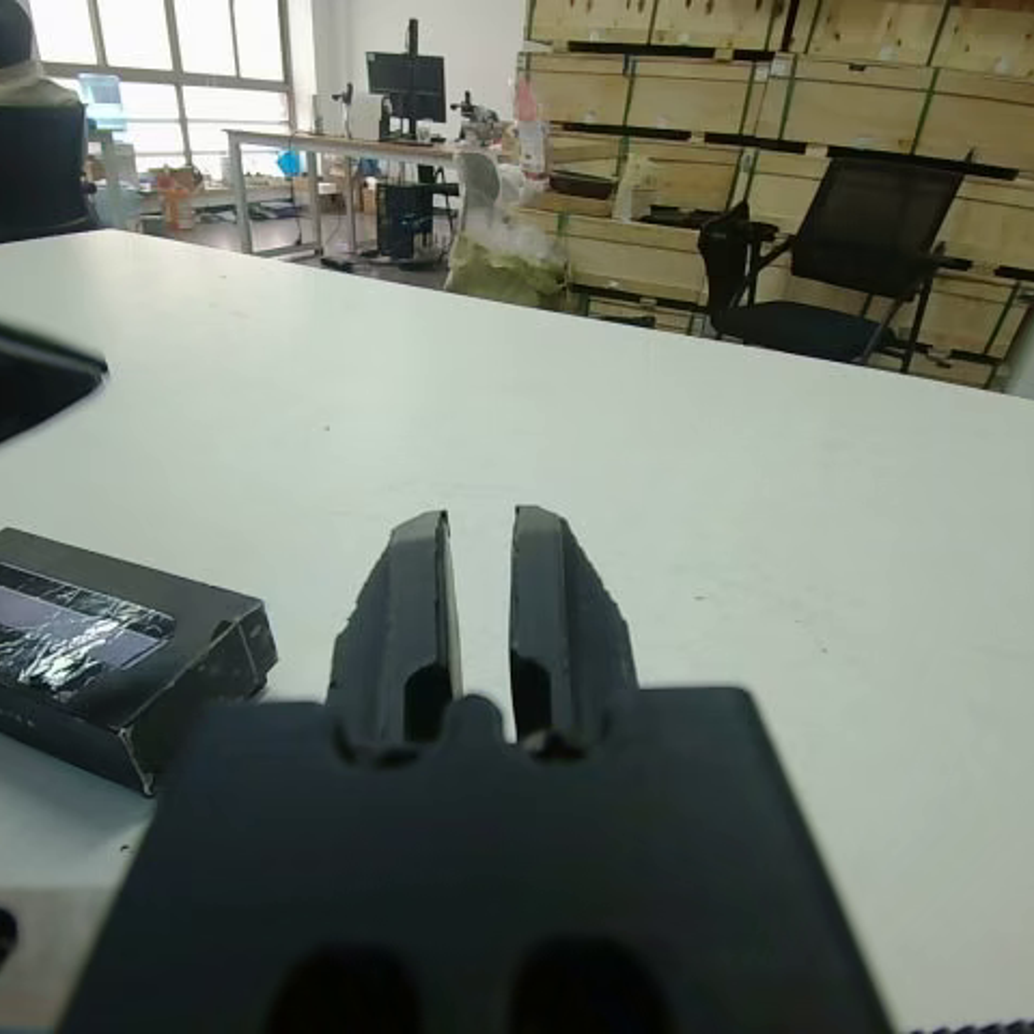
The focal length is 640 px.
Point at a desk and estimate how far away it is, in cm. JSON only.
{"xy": [490, 410], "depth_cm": 42.9}
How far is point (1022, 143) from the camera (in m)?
2.072
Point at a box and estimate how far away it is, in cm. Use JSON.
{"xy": [104, 699], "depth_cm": 16.7}
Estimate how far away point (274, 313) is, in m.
0.597
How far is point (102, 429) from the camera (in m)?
0.364
